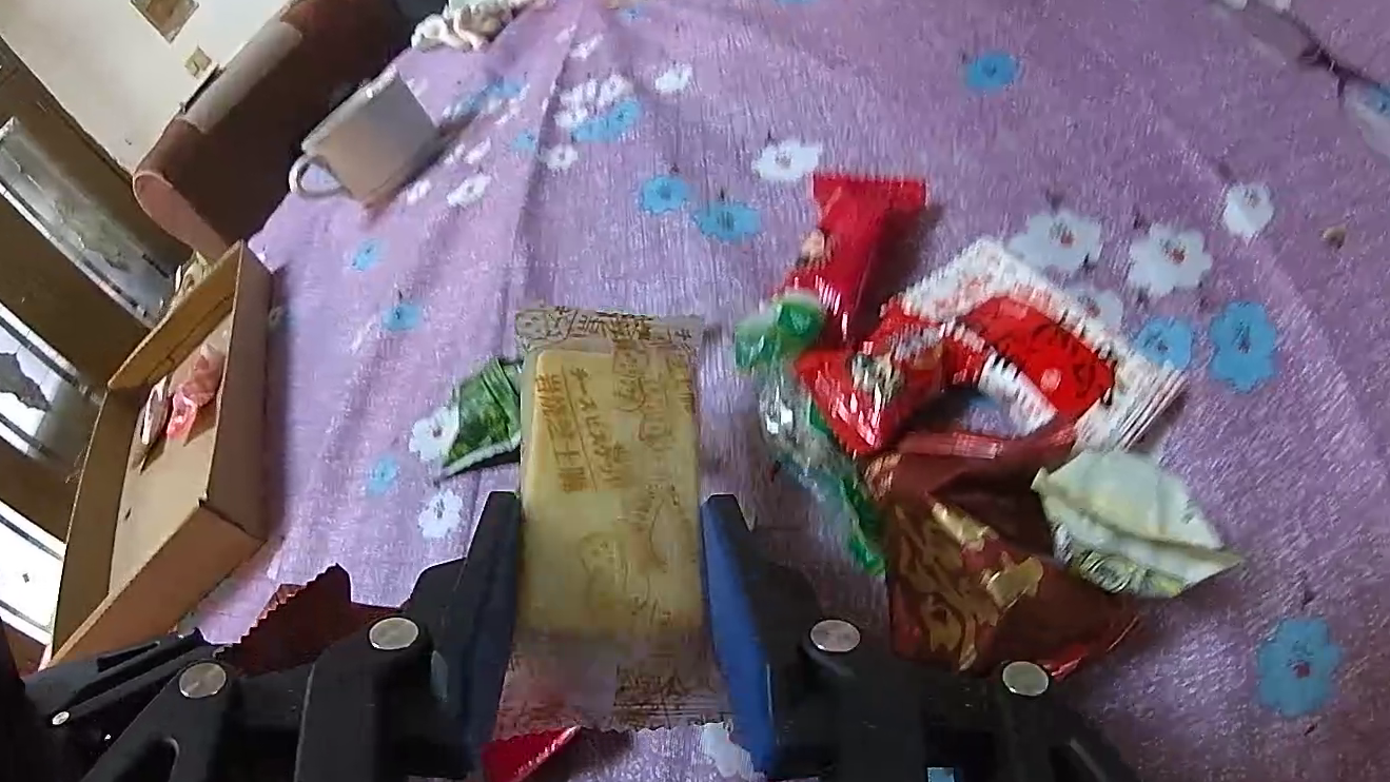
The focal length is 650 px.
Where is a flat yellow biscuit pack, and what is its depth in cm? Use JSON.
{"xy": [609, 489], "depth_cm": 12.0}
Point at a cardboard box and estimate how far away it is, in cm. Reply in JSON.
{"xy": [173, 457], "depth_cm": 36.6}
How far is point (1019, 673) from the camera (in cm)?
6.6
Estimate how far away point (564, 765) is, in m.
0.132
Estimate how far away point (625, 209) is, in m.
0.254
